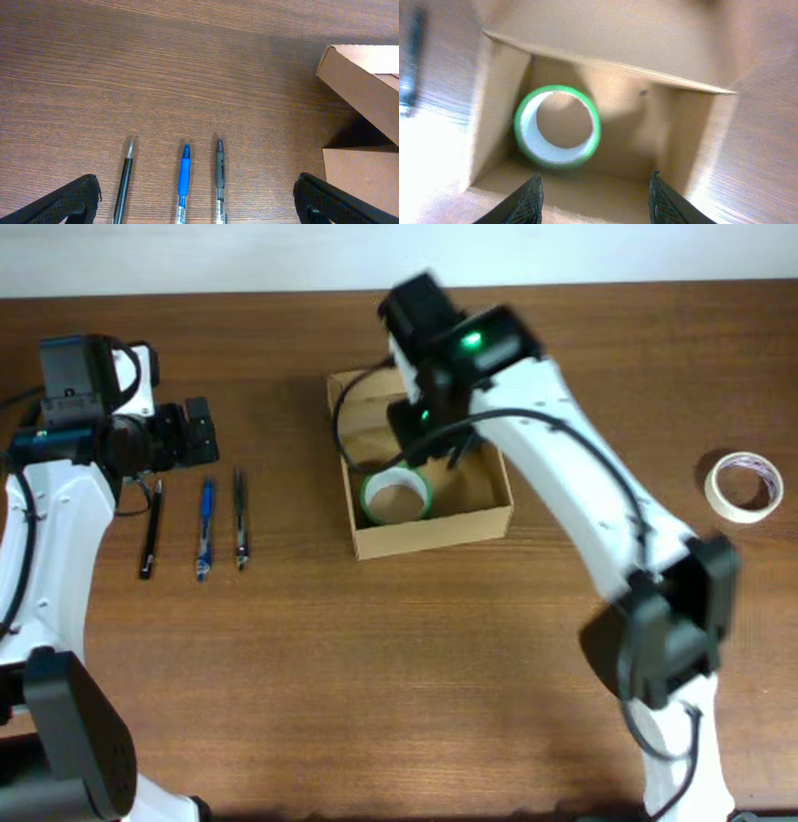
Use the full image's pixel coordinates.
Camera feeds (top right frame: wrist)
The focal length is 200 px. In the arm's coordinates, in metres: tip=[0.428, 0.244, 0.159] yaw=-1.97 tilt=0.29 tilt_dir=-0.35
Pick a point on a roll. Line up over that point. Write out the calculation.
Roll: at (557, 126)
Where the gripper would land: (599, 128)
Offset right in the picture ~ -0.053 m
Offset up in the picture ~ -0.007 m
Picture right, in the arm's axes = (cos(yaw), sin(yaw)) = (cos(-1.97), sin(-1.97)) = (-0.389, -0.921)
Picture up, in the arm's axes = (-sin(yaw), cos(yaw)) = (0.921, -0.389)
Move = offset right * picture right + offset up * picture up = -0.053 * (-0.389, -0.921) + (-0.007) * (0.921, -0.389) = (0.014, 0.052) m
Target = tip + move = (0.428, 0.244) + (0.014, 0.052) = (0.442, 0.296) m
Distance to move = sqrt(0.014**2 + 0.052**2) = 0.054 m
Lined up before moving (within 0.02 m)? 0.054 >= 0.02, so no
